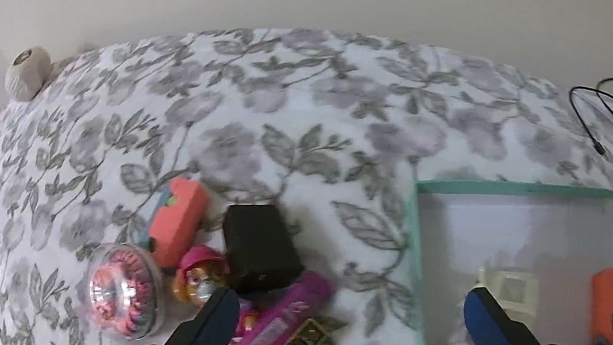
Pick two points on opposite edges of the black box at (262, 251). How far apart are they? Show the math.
True size: about 5.7 cm
Opposite edges: (252, 204), (270, 289)
Apparent size = sqrt((270 - 252)^2 + (289 - 204)^2) = 87 px
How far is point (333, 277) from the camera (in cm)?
20.5
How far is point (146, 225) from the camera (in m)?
0.212
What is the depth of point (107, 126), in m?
0.260
